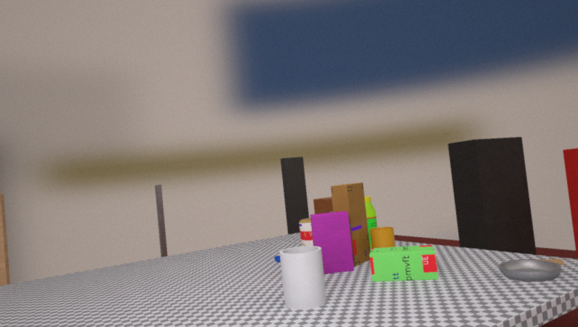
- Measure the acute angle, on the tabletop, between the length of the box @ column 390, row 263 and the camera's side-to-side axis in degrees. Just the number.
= 15
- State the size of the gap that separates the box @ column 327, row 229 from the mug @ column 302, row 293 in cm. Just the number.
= 13.1
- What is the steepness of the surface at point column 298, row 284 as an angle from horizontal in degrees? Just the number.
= 89
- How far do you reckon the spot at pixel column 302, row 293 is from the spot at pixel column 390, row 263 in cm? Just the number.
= 20.8
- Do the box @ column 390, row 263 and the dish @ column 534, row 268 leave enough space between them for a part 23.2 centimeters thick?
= No.
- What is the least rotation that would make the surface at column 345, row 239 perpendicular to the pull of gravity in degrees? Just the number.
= 90
